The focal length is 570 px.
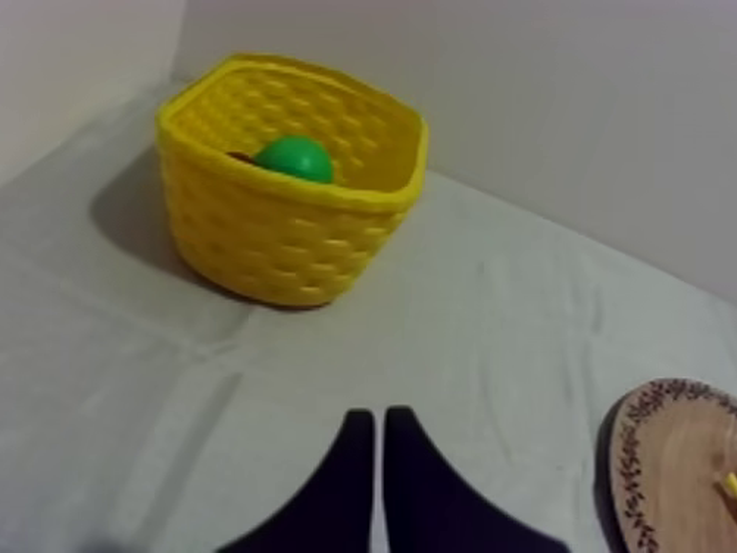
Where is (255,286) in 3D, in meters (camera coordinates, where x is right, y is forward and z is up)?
(-0.078, 0.386, -0.007)

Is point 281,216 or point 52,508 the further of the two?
point 281,216

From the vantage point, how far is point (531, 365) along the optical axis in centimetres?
44.0

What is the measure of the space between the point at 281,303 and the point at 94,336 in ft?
0.45

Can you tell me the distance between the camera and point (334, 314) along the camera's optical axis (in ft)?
1.39

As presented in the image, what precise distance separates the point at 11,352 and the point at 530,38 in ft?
1.87

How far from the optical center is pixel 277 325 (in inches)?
15.59

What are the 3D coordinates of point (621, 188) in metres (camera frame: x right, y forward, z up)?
(0.304, 0.631, 0.106)

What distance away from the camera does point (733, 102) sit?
545 millimetres

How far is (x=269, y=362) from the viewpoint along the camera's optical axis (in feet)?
1.21

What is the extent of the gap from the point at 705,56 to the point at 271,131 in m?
0.49

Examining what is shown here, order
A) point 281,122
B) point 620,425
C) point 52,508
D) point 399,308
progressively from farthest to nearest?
1. point 281,122
2. point 399,308
3. point 620,425
4. point 52,508

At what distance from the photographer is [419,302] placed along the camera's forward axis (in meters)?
0.47

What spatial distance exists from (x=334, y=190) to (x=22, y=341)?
22.3 centimetres

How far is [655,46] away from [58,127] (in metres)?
0.63

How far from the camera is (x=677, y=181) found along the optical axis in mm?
611

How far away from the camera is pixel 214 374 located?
0.35 meters

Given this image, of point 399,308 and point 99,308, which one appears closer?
point 99,308

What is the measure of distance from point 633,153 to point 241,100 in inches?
17.35

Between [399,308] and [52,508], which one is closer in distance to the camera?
[52,508]

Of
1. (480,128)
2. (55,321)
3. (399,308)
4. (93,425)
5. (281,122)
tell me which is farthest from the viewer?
(480,128)

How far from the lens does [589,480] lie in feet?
1.17

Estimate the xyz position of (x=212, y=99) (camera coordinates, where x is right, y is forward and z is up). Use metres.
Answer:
(-0.130, 0.448, 0.148)
